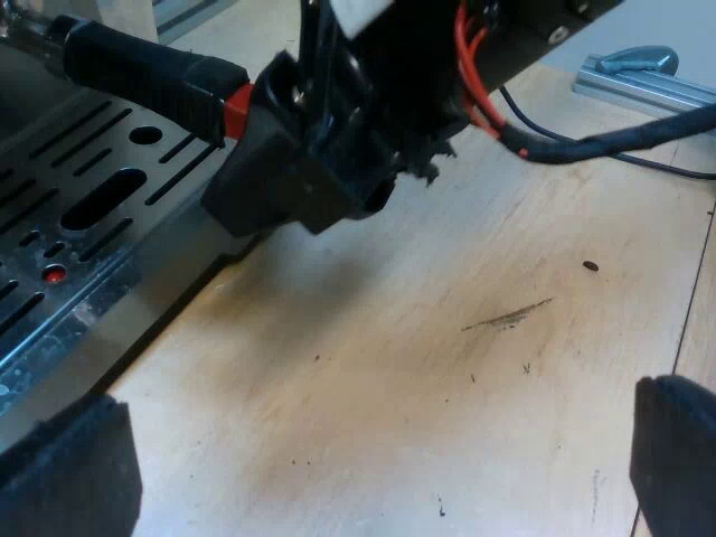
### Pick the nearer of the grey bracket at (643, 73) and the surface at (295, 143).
surface at (295, 143)

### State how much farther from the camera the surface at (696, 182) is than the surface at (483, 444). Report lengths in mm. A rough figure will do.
170

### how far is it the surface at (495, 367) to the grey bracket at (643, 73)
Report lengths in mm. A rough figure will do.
332

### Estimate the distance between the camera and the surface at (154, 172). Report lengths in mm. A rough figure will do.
379

